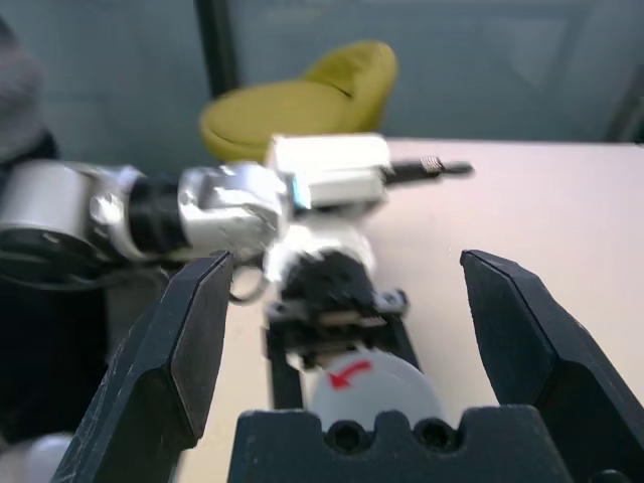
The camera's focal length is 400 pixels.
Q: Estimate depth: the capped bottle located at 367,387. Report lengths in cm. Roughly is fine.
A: 15
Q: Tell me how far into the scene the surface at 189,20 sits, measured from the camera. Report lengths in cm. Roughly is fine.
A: 112
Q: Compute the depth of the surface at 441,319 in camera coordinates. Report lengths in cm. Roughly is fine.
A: 38
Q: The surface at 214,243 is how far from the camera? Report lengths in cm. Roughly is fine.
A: 28
